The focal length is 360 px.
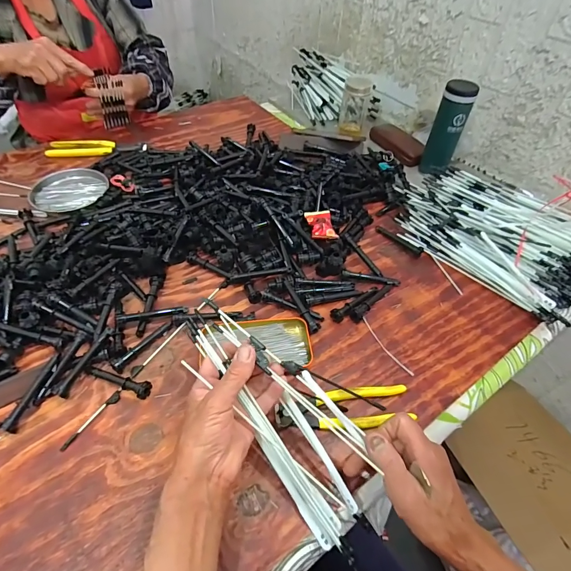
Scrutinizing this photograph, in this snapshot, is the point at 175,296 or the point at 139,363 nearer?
the point at 139,363

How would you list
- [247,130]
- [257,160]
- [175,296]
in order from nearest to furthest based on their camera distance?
[175,296]
[257,160]
[247,130]

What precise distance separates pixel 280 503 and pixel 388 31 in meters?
1.043

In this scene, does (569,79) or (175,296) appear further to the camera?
(569,79)

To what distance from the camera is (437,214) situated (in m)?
0.674

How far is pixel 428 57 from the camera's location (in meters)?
0.841

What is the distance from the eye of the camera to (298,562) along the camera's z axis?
0.362 m

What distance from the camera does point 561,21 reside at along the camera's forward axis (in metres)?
0.629

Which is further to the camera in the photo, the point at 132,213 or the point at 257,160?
the point at 257,160

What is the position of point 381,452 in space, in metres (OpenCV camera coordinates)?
(0.093, 0.160, 0.344)

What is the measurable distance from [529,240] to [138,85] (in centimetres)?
92.8

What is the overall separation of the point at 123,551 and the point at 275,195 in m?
0.555

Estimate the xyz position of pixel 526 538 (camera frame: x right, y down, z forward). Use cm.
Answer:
(46.9, 49.2, 69.8)

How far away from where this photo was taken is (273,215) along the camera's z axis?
0.595m

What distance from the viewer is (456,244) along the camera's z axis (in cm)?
62.3

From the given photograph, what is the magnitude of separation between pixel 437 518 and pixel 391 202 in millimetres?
550

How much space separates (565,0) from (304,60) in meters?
0.664

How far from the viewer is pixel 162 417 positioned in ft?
1.409

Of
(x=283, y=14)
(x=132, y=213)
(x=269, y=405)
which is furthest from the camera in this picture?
(x=283, y=14)

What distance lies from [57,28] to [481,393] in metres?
1.281

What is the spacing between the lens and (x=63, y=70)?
2.414 ft

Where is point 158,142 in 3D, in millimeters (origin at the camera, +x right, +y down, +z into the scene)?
(-301, -339, 851)

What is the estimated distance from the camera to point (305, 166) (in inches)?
30.66
